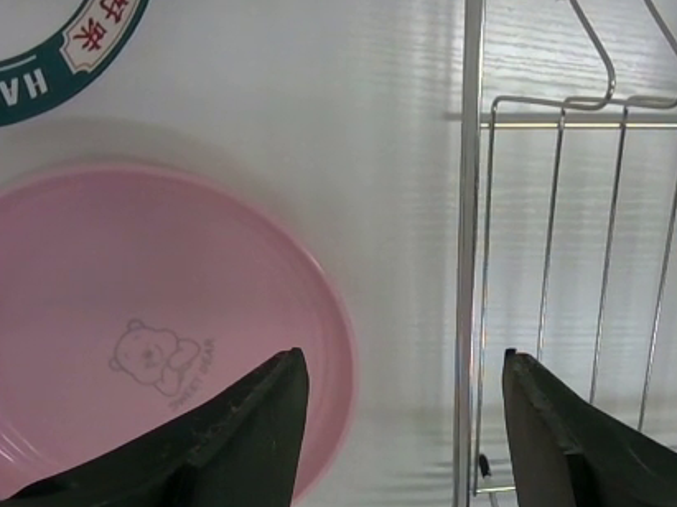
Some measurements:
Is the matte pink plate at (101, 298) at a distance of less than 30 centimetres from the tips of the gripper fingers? Yes
